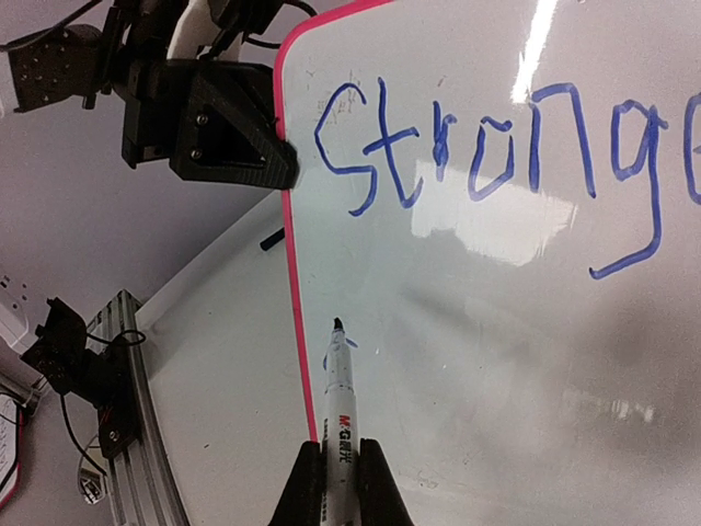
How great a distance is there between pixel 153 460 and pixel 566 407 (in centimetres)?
39.8

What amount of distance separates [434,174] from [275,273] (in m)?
0.356

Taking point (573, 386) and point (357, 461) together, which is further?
point (573, 386)

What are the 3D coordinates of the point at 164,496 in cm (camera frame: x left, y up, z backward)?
(18.0, -23.7, -30.4)

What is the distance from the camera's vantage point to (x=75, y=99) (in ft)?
1.347

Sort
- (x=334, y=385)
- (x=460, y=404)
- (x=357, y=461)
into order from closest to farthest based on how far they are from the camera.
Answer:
(x=357, y=461)
(x=334, y=385)
(x=460, y=404)

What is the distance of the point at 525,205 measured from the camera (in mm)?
120

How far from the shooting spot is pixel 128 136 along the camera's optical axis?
0.189 meters

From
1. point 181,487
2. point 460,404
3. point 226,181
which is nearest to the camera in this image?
point 460,404

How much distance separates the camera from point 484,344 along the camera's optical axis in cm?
14.1

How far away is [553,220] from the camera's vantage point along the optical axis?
115 mm

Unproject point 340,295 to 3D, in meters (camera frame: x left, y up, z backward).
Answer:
(0.001, -0.015, -0.182)

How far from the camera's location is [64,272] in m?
0.508

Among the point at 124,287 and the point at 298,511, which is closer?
the point at 298,511

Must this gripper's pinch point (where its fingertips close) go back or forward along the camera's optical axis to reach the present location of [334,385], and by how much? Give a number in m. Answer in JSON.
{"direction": "forward", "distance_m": 0.018}

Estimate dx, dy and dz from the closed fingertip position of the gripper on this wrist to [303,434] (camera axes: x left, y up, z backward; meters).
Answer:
(0.036, -0.098, -0.213)

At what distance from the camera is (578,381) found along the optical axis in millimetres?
119

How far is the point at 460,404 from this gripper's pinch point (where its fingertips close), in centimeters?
7.9

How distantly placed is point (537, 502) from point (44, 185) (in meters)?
0.659

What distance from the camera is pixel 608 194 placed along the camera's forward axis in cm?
10.1

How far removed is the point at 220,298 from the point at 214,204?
19.7cm

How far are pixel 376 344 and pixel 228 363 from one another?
278 mm

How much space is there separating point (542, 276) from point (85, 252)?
628 mm

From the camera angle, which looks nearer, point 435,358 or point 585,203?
point 585,203

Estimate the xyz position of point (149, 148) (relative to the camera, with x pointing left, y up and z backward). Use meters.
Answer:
(0.115, 0.068, -0.198)

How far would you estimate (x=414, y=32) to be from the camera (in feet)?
0.416

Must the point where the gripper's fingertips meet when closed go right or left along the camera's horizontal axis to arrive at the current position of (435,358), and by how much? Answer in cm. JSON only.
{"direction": "right", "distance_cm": 3.8}
